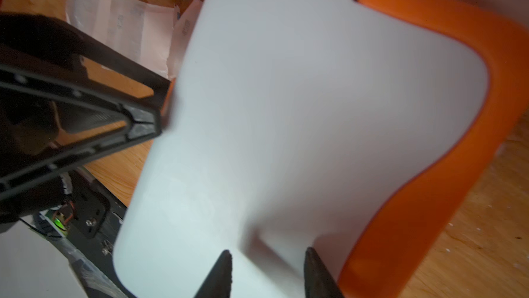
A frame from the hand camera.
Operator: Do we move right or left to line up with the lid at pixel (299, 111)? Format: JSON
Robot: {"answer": "right"}
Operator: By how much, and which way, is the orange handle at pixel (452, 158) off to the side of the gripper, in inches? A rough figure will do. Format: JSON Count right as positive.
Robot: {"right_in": 3}
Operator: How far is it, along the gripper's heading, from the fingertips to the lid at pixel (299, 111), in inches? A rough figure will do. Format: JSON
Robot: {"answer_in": 1}
